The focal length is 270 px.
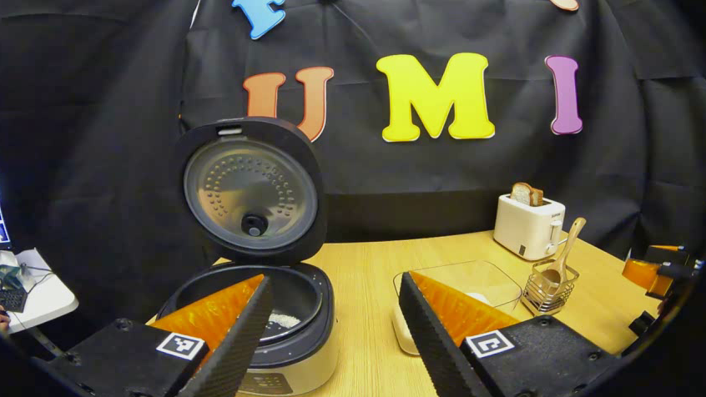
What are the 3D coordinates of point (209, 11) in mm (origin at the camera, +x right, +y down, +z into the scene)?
(-593, -861, 704)

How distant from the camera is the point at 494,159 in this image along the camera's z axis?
70.3 centimetres

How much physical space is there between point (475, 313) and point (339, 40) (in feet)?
2.886

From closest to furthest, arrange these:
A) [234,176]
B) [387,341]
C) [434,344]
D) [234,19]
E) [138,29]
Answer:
[434,344] < [234,176] < [387,341] < [138,29] < [234,19]

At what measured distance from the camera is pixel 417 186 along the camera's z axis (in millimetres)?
771

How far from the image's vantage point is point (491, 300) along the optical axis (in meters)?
0.407

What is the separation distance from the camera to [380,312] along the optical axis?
465mm

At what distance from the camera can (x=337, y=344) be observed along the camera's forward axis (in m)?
0.377

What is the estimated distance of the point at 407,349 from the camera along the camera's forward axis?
12.95 inches

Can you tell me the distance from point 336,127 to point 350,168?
0.149 metres

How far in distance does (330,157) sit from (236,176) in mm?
475

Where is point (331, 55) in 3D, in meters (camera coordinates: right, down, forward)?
(-0.064, -0.513, 0.723)

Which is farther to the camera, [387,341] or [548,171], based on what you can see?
[548,171]

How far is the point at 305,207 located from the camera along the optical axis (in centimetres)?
35.5

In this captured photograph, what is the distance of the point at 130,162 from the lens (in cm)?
65.1

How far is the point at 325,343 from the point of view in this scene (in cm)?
22.9

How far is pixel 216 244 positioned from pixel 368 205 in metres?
0.514

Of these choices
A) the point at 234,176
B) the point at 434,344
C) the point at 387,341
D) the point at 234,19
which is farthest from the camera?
the point at 234,19

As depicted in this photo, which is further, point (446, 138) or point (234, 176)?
point (446, 138)

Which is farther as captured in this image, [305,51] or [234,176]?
[305,51]

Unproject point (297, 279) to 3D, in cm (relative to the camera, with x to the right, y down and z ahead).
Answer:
(-7.6, 13.2, 35.2)

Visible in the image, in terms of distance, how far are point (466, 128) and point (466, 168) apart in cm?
13.4

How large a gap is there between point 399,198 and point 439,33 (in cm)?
59.5
